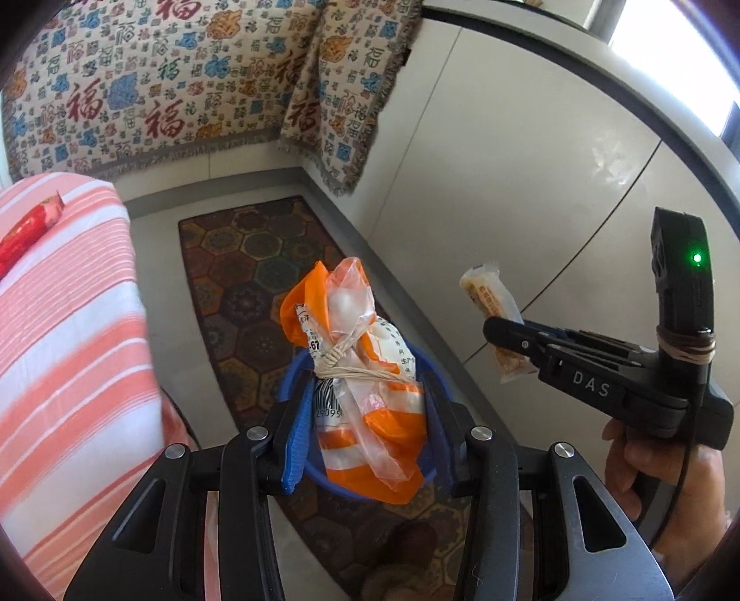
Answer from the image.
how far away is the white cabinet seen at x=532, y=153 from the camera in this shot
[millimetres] 361 millimetres
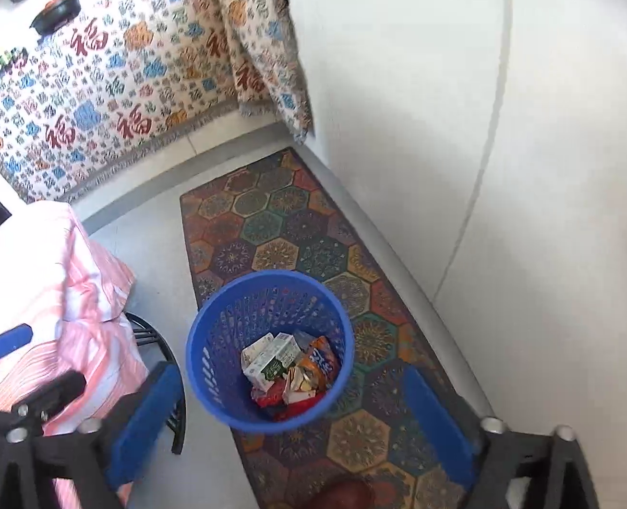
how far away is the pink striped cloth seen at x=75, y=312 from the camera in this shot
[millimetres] 349 millimetres
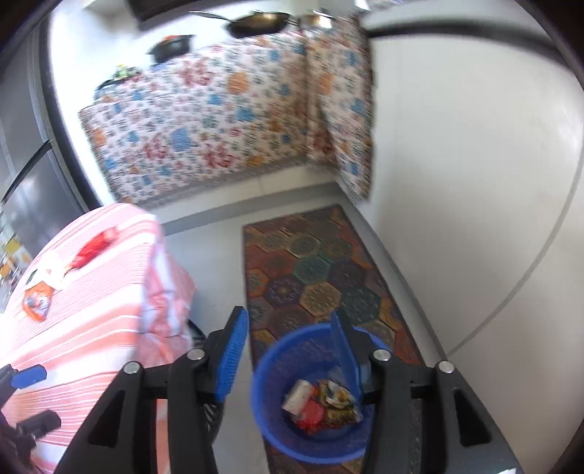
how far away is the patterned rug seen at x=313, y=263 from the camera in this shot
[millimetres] 825 millimetres
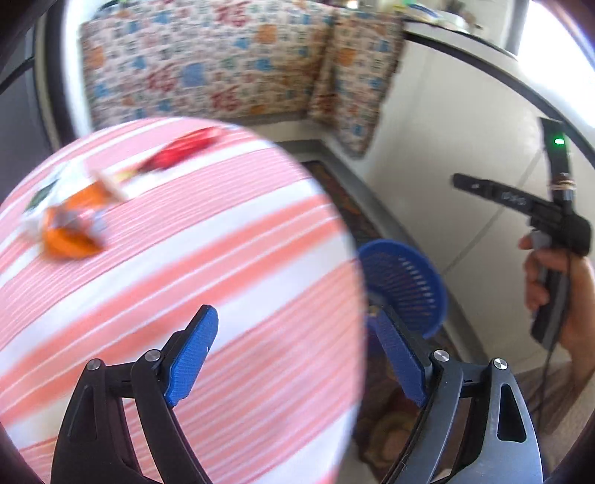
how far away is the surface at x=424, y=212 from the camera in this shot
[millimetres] 670 millimetres
